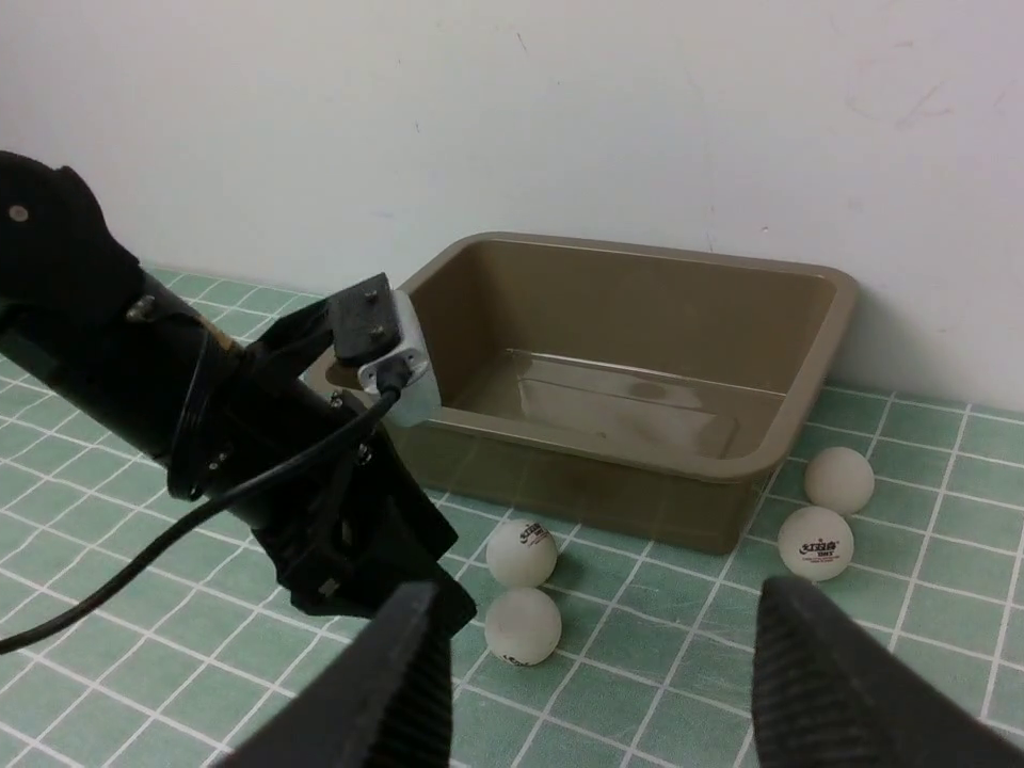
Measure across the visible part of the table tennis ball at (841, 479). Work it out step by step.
Physical span ≈ 3.9 cm
Edges: (806, 467), (873, 490)
Span in pixels = √((873 − 806)² + (490 − 467)²) = 71 px
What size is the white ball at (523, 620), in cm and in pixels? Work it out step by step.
Physical span ≈ 3.9 cm
Edges: (523, 589), (523, 666)
Span in pixels = 666 − 589 = 77 px
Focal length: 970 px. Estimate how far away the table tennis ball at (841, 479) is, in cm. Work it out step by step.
Distance from the camera = focal length × physical span / span in pixels = 970 × 3.9 / 71 = 53.3 cm
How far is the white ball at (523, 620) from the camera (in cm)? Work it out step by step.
Distance from the camera = focal length × physical span / span in pixels = 970 × 3.9 / 77 = 49.1 cm
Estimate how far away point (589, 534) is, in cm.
58.5
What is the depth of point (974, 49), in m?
0.519
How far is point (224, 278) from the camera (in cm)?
95.1
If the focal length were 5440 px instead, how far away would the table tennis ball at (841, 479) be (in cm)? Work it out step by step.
Distance from the camera = focal length × physical span / span in pixels = 5440 × 3.9 / 71 = 298.8 cm
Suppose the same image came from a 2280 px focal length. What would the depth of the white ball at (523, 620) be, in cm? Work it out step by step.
Distance from the camera = focal length × physical span / span in pixels = 2280 × 3.9 / 77 = 115.5 cm
